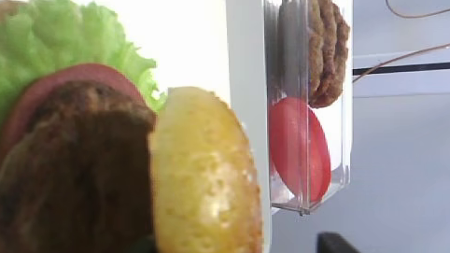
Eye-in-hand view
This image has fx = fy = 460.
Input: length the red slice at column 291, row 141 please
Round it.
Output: 3 inches
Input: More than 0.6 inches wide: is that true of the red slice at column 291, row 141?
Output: yes
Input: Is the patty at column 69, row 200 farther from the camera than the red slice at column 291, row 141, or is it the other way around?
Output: the red slice
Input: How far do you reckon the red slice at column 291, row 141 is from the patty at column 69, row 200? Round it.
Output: 8 inches
